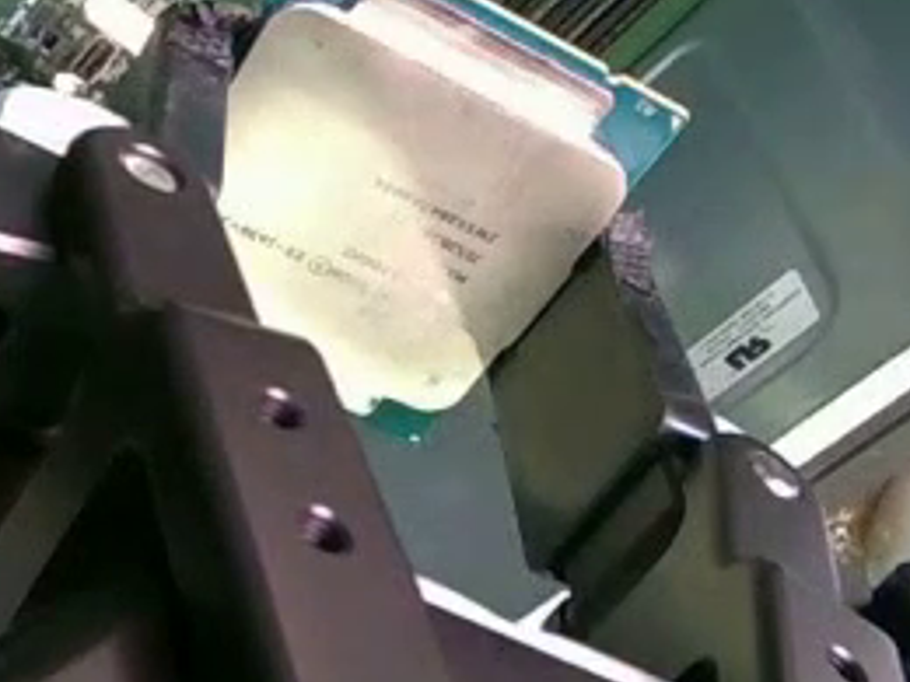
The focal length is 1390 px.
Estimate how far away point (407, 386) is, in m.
0.16
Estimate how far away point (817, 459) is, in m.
0.22
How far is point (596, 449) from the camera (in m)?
0.14
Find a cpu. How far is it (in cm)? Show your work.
Location: (404, 197)
Edge pixels: (229, 95), (560, 284)
Apparent size = sqrt((560 - 229)^2 + (284 - 95)^2) = 381 px
Physical size ≈ 4.2 cm
Distance from the camera = focal length * physical size / apparent size = 1390 * 4.2 / 381 = 15.3 cm
